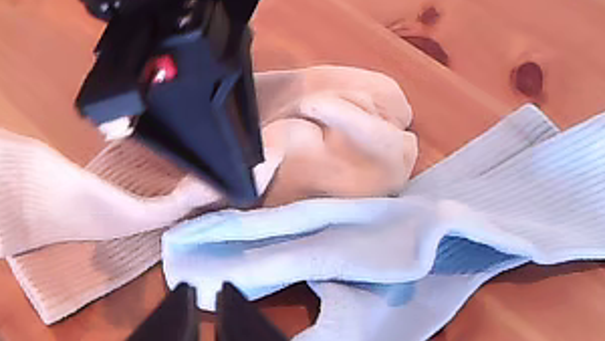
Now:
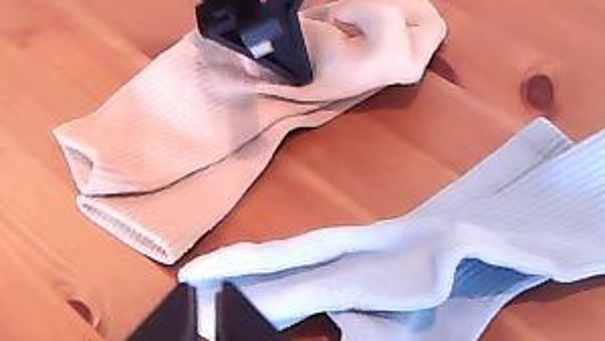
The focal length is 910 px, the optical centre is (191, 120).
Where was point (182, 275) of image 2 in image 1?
[166, 239]
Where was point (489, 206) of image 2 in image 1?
[473, 187]
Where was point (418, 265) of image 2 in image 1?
[401, 239]
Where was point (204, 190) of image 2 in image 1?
hidden
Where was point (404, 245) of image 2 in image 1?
[387, 219]
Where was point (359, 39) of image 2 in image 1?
moved
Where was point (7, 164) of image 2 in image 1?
out of view
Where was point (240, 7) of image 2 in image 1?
moved
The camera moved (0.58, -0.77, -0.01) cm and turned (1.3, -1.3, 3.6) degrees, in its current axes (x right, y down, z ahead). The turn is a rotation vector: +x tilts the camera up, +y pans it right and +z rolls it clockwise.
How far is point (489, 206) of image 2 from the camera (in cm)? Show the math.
Same point in image 1: (473, 187)
Lens distortion: small
With the camera's turn undone = (473, 187) rotated by (-1.3, 1.3, -3.6) degrees = (501, 190)
Parallax in y = 190 - 206 = -16 px
Pixels from centre = 190 - 120 = 70 px
Depth = (focal length × move down - pixels from centre × move ahead) / parallax = (910 × (-0.77) - 70 × (-0.01)) / (-16) = (-700.7 - (-0.7)) / (-16) = -700 / (-16) = 43.8 cm
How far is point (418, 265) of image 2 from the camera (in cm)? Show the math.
Same point in image 1: (401, 239)
Lens distortion: small
With the camera's turn undone = (401, 239) rotated by (-1.3, 1.3, -3.6) degrees = (431, 247)
Parallax in y = 247 - 265 = -18 px
Pixels from centre = 247 - 120 = 127 px
Depth = (focal length × move down - pixels from centre × move ahead) / parallax = (910 × (-0.77) - 127 × (-0.01)) / (-18) = (-700.7 - (-1.27)) / (-18) = -699.43 / (-18) = 38.9 cm
